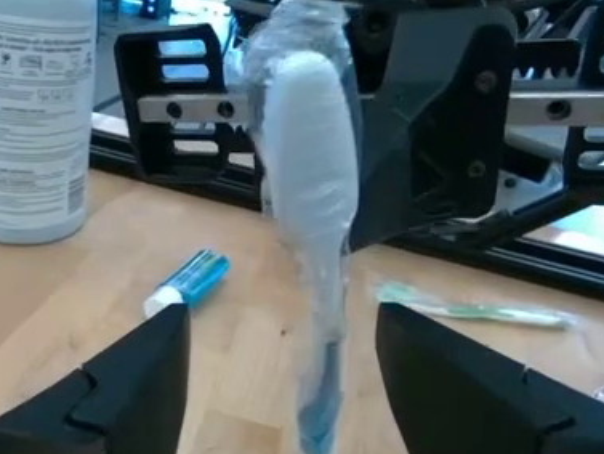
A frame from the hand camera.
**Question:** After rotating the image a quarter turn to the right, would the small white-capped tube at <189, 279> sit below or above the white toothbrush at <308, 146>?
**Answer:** above

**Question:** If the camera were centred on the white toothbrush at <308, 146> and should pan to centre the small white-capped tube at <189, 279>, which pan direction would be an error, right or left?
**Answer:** right

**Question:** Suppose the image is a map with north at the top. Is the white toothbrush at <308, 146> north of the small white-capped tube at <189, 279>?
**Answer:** yes

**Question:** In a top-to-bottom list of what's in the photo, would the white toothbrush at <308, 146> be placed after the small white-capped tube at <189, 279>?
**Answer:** no

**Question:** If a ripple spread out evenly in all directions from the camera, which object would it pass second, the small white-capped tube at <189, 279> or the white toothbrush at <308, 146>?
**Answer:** the small white-capped tube

